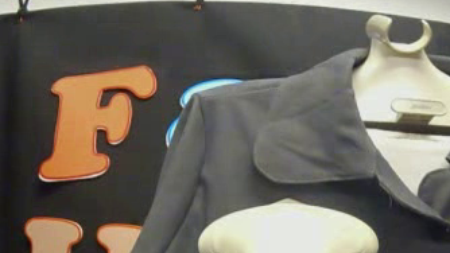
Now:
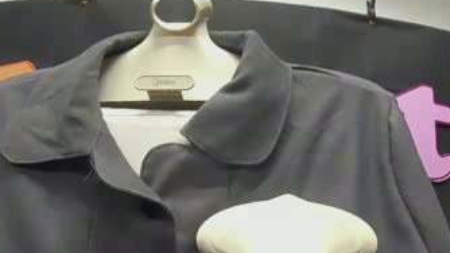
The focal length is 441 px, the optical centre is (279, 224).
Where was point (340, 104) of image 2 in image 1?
out of view
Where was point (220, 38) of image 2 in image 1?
[442, 62]
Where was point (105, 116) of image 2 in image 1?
[371, 137]
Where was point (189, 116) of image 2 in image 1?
[449, 141]
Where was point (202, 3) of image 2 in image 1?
[421, 26]
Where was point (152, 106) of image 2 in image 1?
[405, 129]
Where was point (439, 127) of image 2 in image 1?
out of view
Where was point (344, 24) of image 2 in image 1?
out of view
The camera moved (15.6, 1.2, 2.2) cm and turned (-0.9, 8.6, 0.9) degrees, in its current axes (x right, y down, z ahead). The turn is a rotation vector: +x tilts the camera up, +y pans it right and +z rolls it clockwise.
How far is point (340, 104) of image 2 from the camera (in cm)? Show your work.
Same point in image 1: out of view, so can't triangulate
Estimated depth: about 36.4 cm
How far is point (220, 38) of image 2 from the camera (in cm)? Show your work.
Same point in image 1: (442, 62)
Lens distortion: too large to triangulate
Estimated depth: about 39.6 cm
